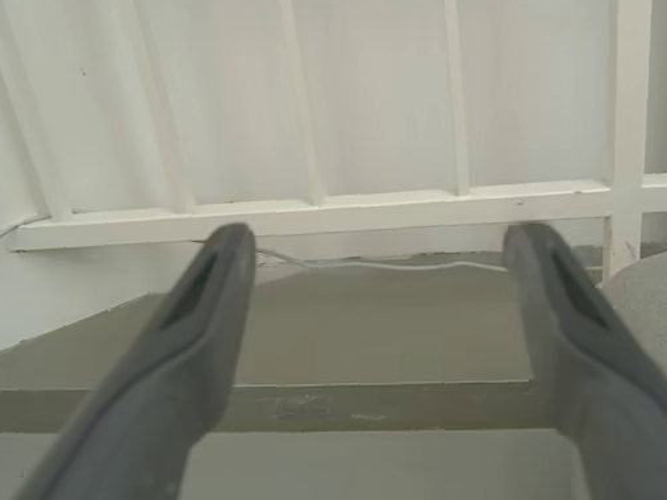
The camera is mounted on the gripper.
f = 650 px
Does the spot at (328,438) lie beyond 100 centimeters of the camera? Return a boolean.
False
does the spot at (141,251) sit further than 60 centimeters away from the lens
Return a boolean.
True
How far does the spot at (319,366) lie from the point of view of this shot? Answer in cm.
Approximately 85 centimeters.
Range to the spot at (174,215)? Answer in cm.
Approximately 91 centimeters.
So how far away from us is the spot at (518,440) in this picture? Answer in cm.
Approximately 78 centimeters.
